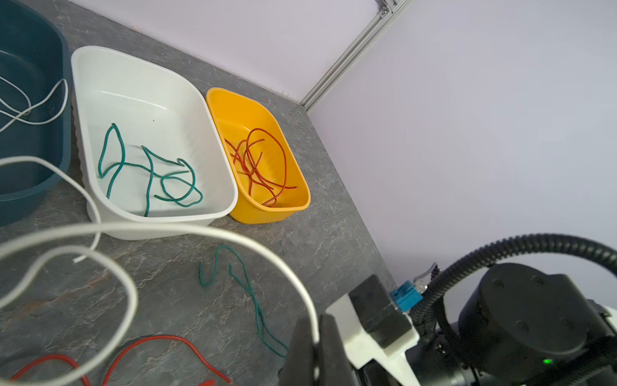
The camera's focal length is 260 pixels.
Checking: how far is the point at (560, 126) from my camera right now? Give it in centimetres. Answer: about 54.1 cm
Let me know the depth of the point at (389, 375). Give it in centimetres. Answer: about 20.6 cm
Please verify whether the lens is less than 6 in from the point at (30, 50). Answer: no
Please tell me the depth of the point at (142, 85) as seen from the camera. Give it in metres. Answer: about 0.390 m
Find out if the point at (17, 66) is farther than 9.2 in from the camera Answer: yes
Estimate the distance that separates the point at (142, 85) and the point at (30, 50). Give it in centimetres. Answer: about 11.6 cm
